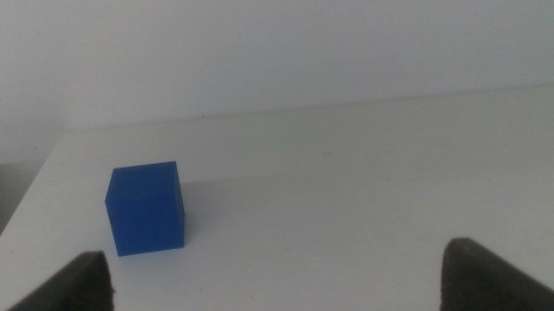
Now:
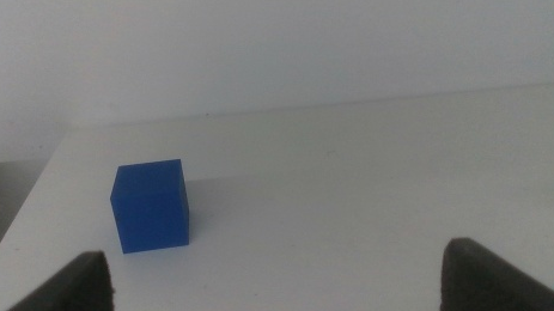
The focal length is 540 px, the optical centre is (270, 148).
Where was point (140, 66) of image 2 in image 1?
[136, 67]
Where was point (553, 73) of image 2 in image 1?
[550, 73]
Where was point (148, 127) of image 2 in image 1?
[144, 129]
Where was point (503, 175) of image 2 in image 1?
[500, 175]
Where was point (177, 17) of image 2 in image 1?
[173, 18]
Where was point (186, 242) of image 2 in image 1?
[181, 244]
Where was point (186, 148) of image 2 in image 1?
[181, 150]
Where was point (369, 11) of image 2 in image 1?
[365, 12]
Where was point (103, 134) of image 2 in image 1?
[99, 136]
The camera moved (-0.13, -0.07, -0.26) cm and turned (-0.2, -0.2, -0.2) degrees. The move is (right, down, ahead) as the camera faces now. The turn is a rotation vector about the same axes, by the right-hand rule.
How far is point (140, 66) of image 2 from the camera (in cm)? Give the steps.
Match in image 1: (136, 67)
Lens distortion: small
Without the rotation = (136, 67) rotated by (0.2, 0.2, 0.2) degrees = (138, 65)
Shift in x = 138 − 140 = -2 px, too small to triangulate
Depth ≈ 61.4 cm
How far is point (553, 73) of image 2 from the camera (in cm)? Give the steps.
Match in image 1: (550, 73)
Lens distortion: small
Without the rotation = (550, 73) rotated by (0.2, 0.2, 0.2) degrees = (553, 72)
Shift in y = 72 − 73 = -1 px, too small to triangulate
Depth ≈ 63.1 cm
